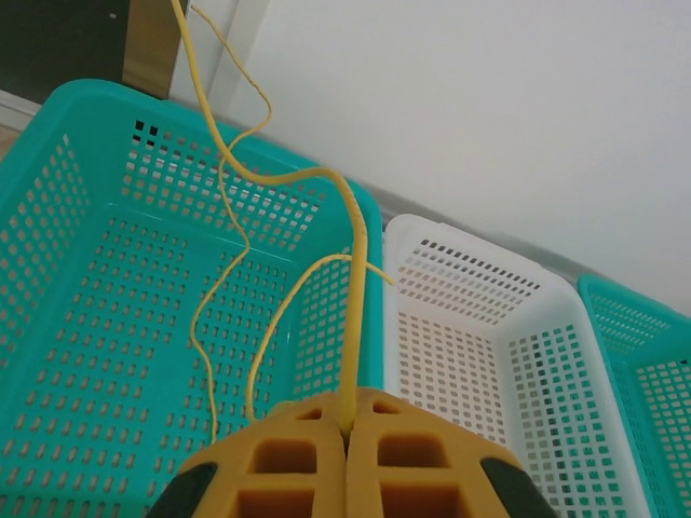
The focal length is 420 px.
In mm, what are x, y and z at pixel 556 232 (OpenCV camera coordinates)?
(302, -33, 586)

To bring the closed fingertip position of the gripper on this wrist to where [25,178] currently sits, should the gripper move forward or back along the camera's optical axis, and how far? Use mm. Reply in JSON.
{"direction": "forward", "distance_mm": 157}

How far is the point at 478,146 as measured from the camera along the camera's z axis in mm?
476

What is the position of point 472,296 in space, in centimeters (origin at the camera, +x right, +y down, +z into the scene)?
(14.9, 4.5, 47.7)

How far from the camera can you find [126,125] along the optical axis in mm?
325

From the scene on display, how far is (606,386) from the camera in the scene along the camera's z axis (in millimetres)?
416

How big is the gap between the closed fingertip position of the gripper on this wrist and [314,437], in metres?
0.024

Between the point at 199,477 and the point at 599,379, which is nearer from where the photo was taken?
the point at 199,477

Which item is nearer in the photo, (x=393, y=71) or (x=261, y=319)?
(x=261, y=319)

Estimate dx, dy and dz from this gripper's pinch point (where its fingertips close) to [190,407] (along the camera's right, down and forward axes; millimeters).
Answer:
(-116, 81, 226)

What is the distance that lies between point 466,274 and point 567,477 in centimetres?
22.1

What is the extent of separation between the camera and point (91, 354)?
30.5cm

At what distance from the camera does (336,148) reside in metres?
0.499

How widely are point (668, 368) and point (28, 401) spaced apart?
0.747m

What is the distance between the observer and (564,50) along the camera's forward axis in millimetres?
380

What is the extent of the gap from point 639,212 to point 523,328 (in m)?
0.225

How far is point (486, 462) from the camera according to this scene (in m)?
0.062

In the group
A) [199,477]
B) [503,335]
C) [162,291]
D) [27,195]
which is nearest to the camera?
[199,477]

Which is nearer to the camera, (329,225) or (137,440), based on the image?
(137,440)

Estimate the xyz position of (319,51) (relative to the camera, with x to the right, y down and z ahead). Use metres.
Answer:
(-0.021, -0.198, 0.404)

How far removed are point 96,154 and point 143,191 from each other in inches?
1.92

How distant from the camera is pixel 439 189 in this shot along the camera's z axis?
1.758 ft

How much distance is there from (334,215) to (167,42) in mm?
232

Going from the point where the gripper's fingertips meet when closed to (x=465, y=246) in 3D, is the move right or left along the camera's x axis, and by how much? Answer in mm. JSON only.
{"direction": "right", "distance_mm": 126}

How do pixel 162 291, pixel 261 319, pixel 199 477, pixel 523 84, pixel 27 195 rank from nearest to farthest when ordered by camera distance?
pixel 199 477, pixel 27 195, pixel 162 291, pixel 261 319, pixel 523 84

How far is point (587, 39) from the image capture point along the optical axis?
371 mm

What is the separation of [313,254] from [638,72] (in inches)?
13.83
